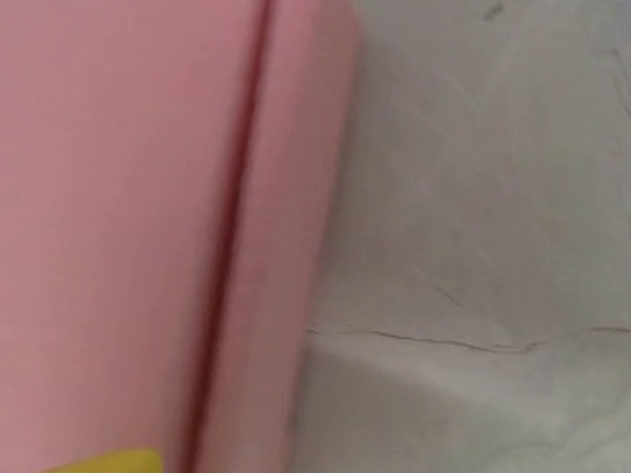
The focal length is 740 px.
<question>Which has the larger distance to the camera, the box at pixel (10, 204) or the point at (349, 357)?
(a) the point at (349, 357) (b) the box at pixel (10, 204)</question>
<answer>a</answer>
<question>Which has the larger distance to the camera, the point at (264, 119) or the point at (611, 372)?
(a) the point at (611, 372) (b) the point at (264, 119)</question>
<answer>a</answer>
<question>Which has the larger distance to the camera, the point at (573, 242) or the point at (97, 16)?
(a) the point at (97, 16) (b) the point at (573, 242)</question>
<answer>b</answer>
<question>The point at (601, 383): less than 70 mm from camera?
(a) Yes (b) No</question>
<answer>b</answer>
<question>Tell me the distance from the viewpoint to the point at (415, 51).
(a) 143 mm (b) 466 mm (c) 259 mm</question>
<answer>a</answer>
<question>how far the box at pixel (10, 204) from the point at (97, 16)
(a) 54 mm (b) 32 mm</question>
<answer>b</answer>
